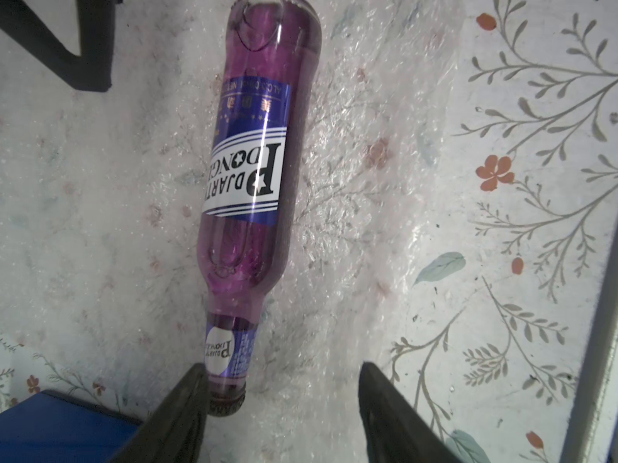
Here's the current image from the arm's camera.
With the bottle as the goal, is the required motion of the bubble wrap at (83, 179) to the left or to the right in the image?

right

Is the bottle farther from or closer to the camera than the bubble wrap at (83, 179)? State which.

closer

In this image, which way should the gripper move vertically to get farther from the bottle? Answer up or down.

down

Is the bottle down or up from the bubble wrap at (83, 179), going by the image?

up

